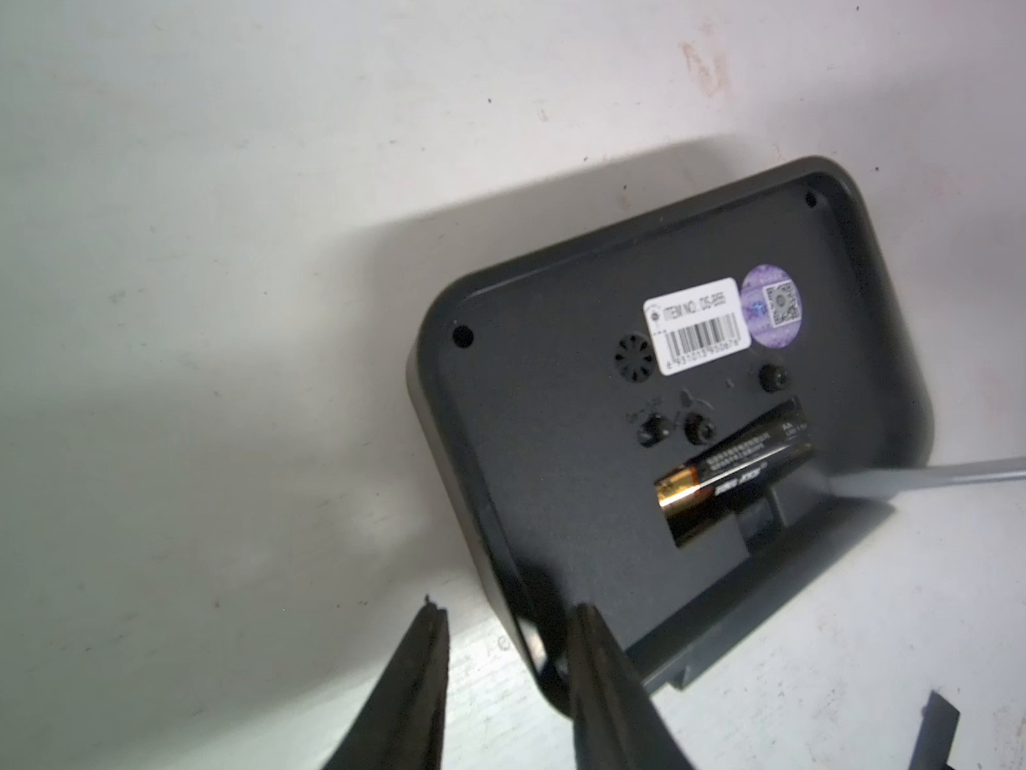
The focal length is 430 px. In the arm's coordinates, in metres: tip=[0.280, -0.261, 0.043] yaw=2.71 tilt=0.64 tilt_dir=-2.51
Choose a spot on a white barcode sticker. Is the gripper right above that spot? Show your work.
White barcode sticker: at (697, 327)
Where the gripper would land: (512, 624)
Error right in the image ≈ 0.054 m
Error up in the image ≈ 0.065 m
Image right, in the arm's axes = (cos(yaw), sin(yaw)) = (cos(2.71), sin(2.71)) = (-0.908, 0.418)
Image up, in the arm's axes = (-sin(yaw), cos(yaw)) = (-0.418, -0.908)
Move = error right * image right + error up * image up = 0.054 * (-0.908, 0.418) + 0.065 * (-0.418, -0.908) = (-0.076, -0.036) m
New position = tip + move = (0.280, -0.261) + (-0.076, -0.036) = (0.204, -0.297) m
Distance to move = sqrt((-0.076)^2 + (-0.036)^2) = 0.084 m
Lined up (within 0.02 m)? 0.084 >= 0.02, so no
